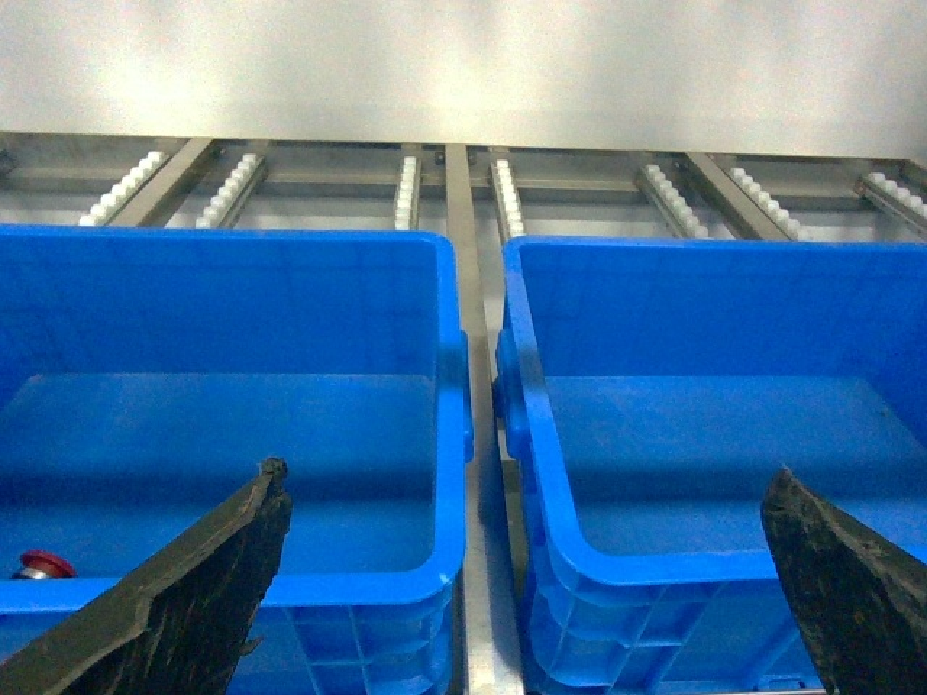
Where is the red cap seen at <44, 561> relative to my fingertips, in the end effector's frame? Go 30.7 cm to the left, 25.1 cm down and 19.6 cm forward.
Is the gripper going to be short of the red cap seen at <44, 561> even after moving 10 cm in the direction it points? Yes.
